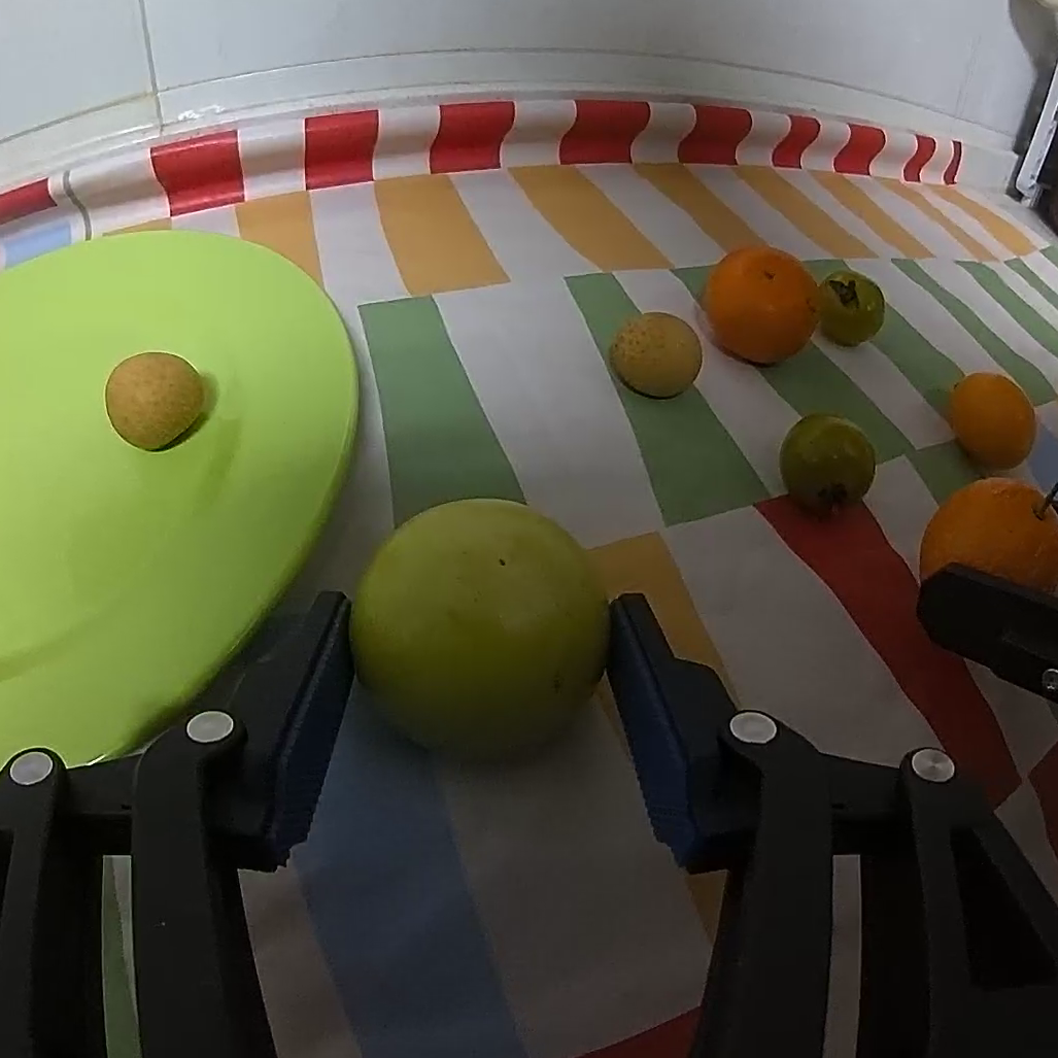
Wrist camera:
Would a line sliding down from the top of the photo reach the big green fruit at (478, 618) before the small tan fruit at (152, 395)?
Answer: no
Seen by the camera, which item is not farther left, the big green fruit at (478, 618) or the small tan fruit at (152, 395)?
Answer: the big green fruit
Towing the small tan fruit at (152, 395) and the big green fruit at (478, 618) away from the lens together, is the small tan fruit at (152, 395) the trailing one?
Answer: no
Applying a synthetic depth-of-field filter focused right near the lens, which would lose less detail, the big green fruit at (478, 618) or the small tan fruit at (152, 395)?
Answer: the big green fruit
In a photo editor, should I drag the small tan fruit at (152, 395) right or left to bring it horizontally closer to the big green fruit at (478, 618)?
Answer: right
